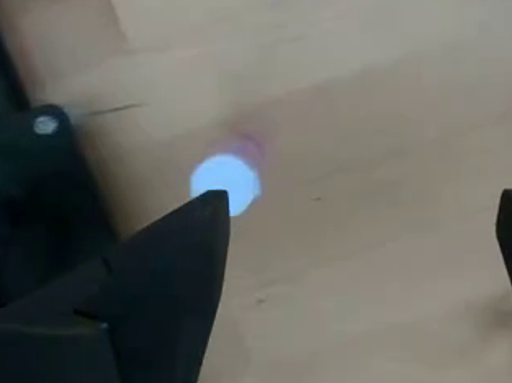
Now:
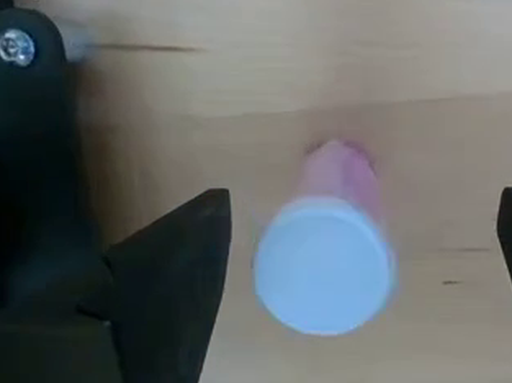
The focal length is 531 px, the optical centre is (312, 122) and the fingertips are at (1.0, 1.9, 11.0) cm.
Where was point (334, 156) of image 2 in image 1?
[233, 141]
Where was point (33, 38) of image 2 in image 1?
[54, 118]
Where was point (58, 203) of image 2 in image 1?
[85, 205]
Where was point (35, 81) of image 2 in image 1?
[59, 141]
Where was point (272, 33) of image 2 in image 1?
[183, 84]
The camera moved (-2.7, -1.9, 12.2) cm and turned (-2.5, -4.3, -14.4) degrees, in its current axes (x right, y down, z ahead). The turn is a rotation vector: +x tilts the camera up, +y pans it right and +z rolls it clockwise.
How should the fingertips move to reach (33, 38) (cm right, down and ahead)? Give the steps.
In image 1: (54, 118)
Lens distortion: small
Corrected for the turn = (54, 118) rotated by (2.5, 4.3, 14.4) degrees = (112, 38)
Disparity in x = 112 - 33 = 79 px
Pixels from centre = 112 - 312 = -200 px
Depth = (focal length * move right - pixels from centre * move ahead) / disparity = (531 * (-2.7) - (-200) * 12.2) / 79 = (-1433.7 - (-2440)) / 79 = 1006.3 / 79 = 12.7 cm
Right of the camera = (x - centre x) * depth / focal length = (33 - 312) * 12.7 / 531 = -6.7 cm
Down from the camera = (y - centre y) * depth / focal length = (38 - 122) * 12.7 / 531 = -2.0 cm
Offset = (right, down, depth) - fingertips = (-6.7, -2.0, 12.7) - (1.0, 1.9, 11.0) = (-7.7, -3.9, 1.7) cm
Would the fingertips close on that exact spot? no
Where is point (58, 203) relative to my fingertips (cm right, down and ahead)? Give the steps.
In image 1: (85, 205)
Lens distortion: small
Corrected for the turn = (85, 205) rotated by (2.5, 4.3, 14.4) degrees = (121, 127)
Disparity in y = 127 - 203 = -76 px
Pixels from centre = 127 - 122 = 5 px
Depth = (focal length * move down - pixels from centre * move ahead) / disparity = (531 * (-1.9) - 5 * 12.2) / (-76) = (-1008.9 - 61) / (-76) = -1069.9 / (-76) = 14.1 cm
Right of the camera = (x - centre x) * depth / focal length = (58 - 312) * 14.1 / 531 = -6.7 cm
Down from the camera = (y - centre y) * depth / focal length = (203 - 122) * 14.1 / 531 = 2.2 cm
Offset = (right, down, depth) - fingertips = (-6.7, 2.2, 14.1) - (1.0, 1.9, 11.0) = (-7.7, 0.3, 3.1) cm
Would the fingertips close on that exact spot? no
